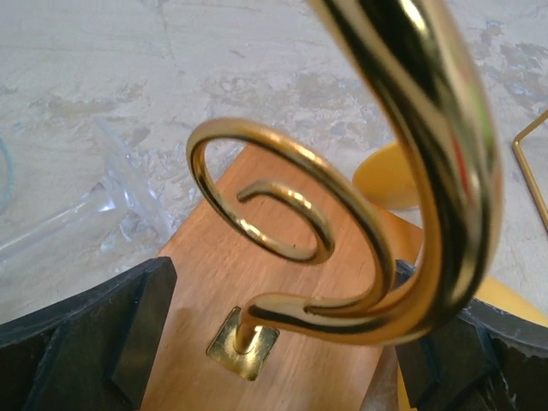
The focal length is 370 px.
Q1. What's the camera's distance to the point at column 377, row 118? Use inches. Number only.
A1. 11.2

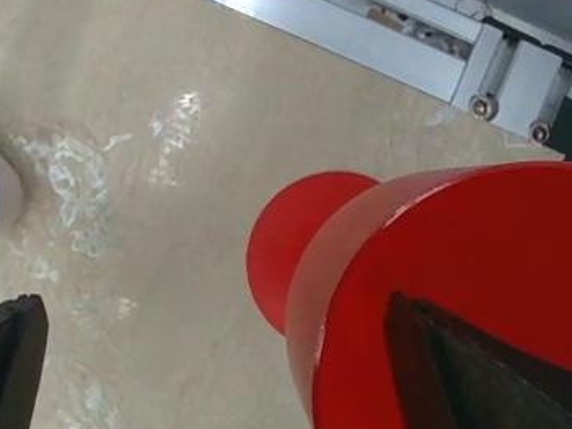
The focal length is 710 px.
Q2. What's the camera's distance to the point at column 320, row 279? Use inches. Number only.
A2. 5.8

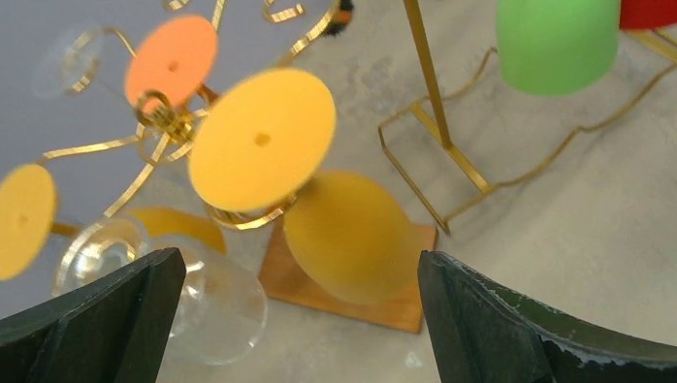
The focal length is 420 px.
Q3. What's the camera's distance to the point at column 631, row 295? Use inches. Number only.
A3. 16.1

